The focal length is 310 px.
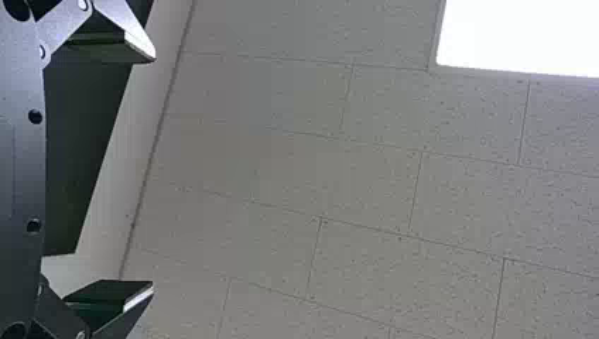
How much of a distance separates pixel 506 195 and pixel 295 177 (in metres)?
0.709

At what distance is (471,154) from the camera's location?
1.022 m

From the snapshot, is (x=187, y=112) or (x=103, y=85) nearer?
(x=103, y=85)

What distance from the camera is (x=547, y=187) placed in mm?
952

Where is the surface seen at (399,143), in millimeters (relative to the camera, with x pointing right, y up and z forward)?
(350, 104, 1086)

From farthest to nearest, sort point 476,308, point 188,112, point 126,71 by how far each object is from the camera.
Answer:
point 188,112 > point 126,71 > point 476,308

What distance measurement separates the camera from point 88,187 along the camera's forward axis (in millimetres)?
1048

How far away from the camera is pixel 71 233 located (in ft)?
3.343

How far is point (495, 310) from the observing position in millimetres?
939

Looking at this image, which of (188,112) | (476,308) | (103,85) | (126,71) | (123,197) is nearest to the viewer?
(476,308)

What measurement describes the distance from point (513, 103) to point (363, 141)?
1.666ft

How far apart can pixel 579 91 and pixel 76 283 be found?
72.35 inches

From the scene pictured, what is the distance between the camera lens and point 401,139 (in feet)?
3.560

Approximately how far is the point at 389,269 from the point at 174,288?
839mm

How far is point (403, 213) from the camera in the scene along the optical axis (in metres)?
1.047

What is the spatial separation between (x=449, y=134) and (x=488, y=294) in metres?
0.528

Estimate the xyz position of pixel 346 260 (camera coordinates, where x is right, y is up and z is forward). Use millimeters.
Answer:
(161, -310, 1070)

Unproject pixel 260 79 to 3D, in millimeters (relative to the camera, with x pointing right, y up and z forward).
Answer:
(-166, 383, 1261)

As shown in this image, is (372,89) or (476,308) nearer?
(476,308)

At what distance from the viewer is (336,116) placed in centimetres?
115.7

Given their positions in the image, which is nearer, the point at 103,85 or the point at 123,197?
the point at 103,85

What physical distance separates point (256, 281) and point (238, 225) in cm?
22.4

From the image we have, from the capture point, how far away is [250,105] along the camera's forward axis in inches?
49.39
